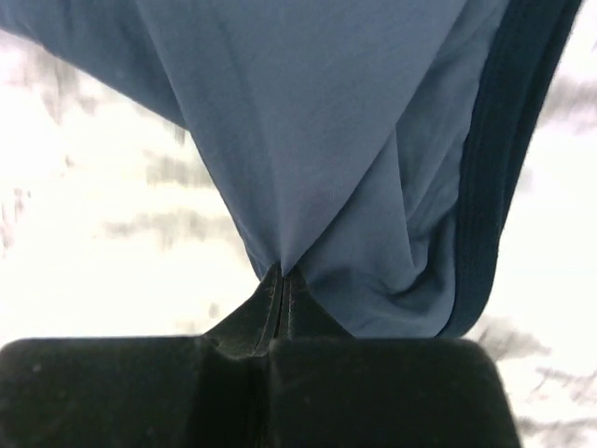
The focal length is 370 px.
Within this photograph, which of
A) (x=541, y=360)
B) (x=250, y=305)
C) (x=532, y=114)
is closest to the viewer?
(x=250, y=305)

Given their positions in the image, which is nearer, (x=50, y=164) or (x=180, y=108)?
(x=180, y=108)

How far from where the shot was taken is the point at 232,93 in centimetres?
13.8

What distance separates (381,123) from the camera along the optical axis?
13.6 cm

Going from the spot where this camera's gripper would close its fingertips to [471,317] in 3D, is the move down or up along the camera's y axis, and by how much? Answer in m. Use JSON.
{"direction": "down", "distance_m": 0.023}

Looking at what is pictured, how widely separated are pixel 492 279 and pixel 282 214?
9.8 centimetres

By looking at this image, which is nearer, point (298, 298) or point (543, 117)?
point (298, 298)

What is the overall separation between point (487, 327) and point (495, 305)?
0.013 m

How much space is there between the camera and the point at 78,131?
6.14 inches

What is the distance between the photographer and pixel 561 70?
139 millimetres

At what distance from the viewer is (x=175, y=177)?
0.529ft

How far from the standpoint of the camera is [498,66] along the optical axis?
0.438 ft

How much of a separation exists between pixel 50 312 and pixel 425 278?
0.190 meters

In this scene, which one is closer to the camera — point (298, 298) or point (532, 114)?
point (298, 298)

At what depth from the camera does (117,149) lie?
15.8 cm

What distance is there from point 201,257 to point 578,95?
17.2 centimetres

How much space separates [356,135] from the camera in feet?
0.450

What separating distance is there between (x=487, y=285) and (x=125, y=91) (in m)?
0.173

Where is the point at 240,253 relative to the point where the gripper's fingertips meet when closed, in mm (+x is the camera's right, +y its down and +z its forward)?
(-23, -7, 23)

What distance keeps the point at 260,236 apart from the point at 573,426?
203 mm

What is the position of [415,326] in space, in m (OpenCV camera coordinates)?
(0.051, 0.045, 0.164)

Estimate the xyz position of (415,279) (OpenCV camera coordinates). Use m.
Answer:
(0.051, 0.024, 0.162)

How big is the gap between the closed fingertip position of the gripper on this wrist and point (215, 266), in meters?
0.044

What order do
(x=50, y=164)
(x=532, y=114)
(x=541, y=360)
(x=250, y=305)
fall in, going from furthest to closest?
(x=541, y=360)
(x=50, y=164)
(x=532, y=114)
(x=250, y=305)

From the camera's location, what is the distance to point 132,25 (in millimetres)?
135

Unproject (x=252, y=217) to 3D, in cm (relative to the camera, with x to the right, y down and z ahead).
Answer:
(-2.0, -0.4, 14.9)

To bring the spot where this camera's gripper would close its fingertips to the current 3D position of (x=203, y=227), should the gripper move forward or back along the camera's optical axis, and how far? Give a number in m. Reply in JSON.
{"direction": "forward", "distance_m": 0.020}
